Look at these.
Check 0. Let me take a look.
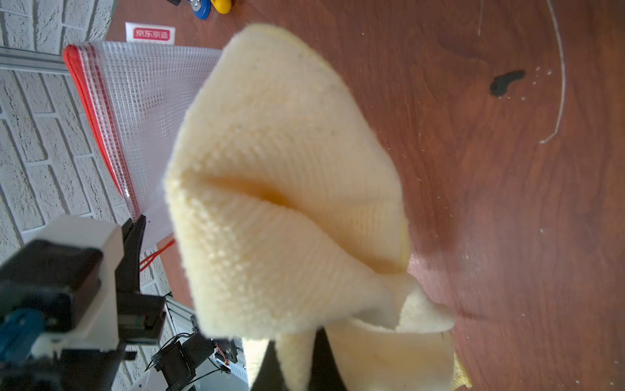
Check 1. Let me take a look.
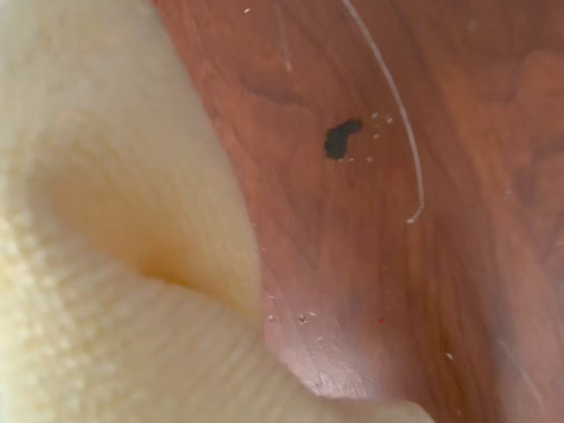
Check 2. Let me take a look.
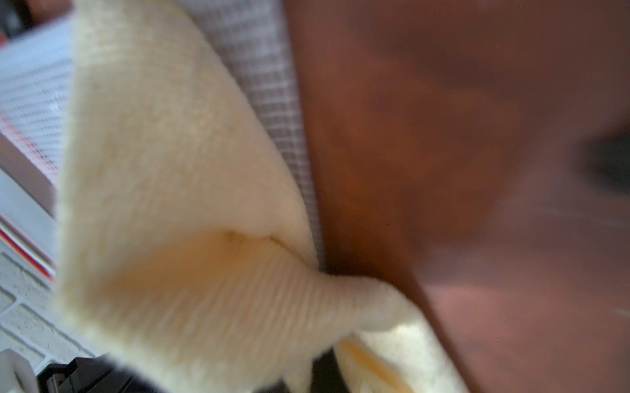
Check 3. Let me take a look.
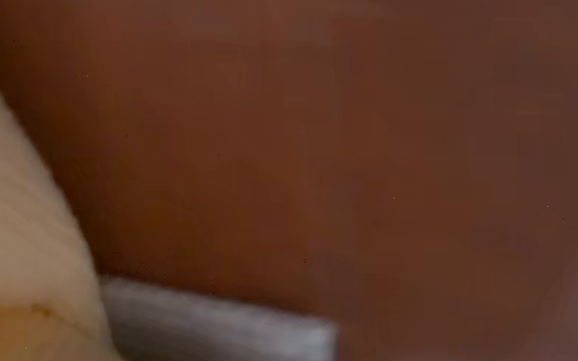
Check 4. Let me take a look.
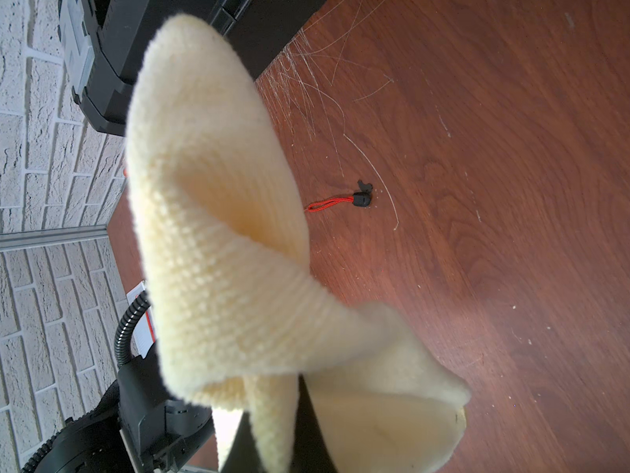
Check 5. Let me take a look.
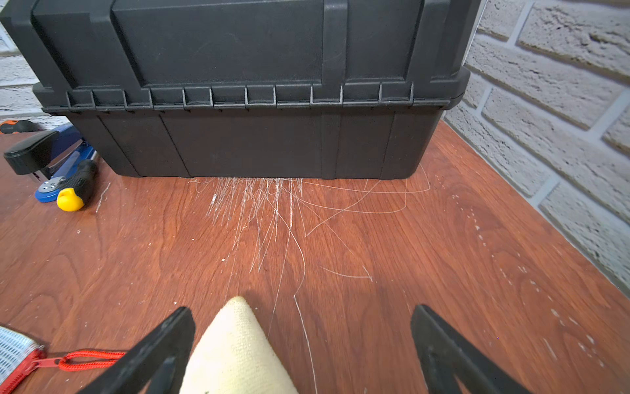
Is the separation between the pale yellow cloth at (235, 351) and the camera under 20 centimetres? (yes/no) Yes.
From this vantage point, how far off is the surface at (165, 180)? 28.2 centimetres.
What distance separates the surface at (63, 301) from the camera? 18.3 centimetres.
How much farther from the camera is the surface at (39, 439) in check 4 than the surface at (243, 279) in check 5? 41.0 centimetres.
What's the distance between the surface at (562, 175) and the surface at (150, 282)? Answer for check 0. 96.2 centimetres.
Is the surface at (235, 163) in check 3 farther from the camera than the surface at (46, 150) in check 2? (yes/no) No.
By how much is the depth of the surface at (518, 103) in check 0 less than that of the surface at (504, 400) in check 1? 3.8 centimetres.
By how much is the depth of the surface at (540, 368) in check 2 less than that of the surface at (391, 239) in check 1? 11.5 centimetres.
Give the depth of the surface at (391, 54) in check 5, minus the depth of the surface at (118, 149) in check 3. 11.6 centimetres.
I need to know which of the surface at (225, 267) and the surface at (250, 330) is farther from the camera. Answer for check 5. The surface at (225, 267).
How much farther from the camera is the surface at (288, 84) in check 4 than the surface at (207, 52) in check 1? 13.0 centimetres.
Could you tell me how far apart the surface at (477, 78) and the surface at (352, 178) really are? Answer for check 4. 13.1 centimetres.
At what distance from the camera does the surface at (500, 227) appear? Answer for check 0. 16.7 centimetres.
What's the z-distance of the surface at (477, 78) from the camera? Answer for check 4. 23.1 centimetres.
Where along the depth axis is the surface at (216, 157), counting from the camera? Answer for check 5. 25.6 centimetres.
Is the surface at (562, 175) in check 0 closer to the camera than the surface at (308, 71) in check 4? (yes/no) Yes.
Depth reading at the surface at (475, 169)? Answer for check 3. 5.6 centimetres.
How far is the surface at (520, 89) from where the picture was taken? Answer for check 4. 21.8 centimetres.
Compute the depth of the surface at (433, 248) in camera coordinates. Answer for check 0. 20.0 centimetres.
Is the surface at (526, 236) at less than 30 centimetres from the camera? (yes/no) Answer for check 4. Yes.
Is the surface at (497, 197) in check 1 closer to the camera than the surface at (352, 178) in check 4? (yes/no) Yes.
